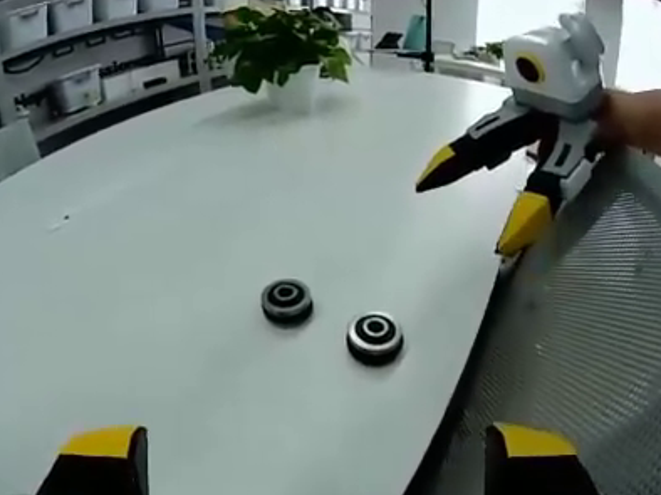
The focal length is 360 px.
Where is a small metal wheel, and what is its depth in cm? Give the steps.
Location: (374, 334)
Edges: (348, 338), (401, 338)
Size in pixels = 401 - 348 = 53 px
Actual size ≈ 4.1 cm
Depth = focal length · actual size / size in pixels = 360 · 4.1 / 53 = 27.8 cm
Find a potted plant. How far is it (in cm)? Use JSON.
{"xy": [281, 49], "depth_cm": 74.3}
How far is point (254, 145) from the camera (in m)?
0.661
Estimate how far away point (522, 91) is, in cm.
23.6
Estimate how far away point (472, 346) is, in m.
0.279
